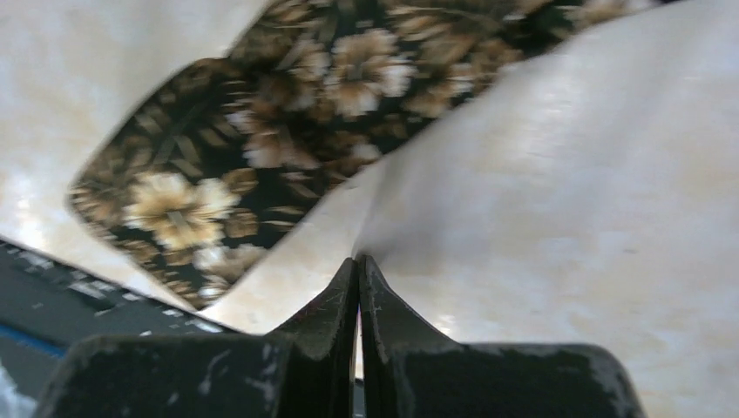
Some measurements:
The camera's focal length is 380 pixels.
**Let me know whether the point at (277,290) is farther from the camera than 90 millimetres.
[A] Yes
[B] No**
[A] Yes

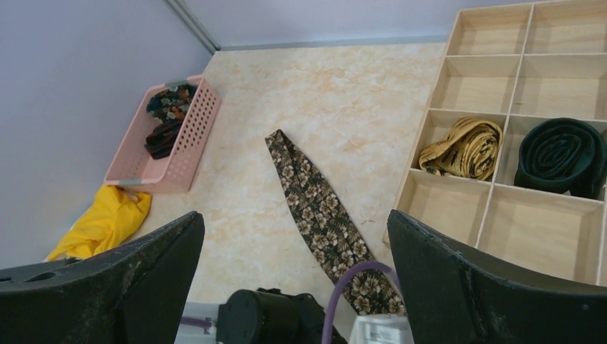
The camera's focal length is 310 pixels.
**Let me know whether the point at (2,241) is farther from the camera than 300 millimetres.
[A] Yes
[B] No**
[A] Yes

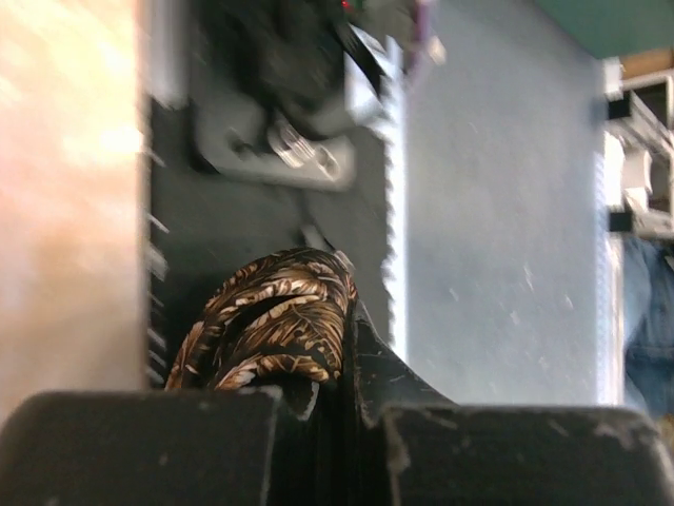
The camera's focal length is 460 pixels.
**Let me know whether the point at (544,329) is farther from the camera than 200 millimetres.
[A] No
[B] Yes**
[B] Yes

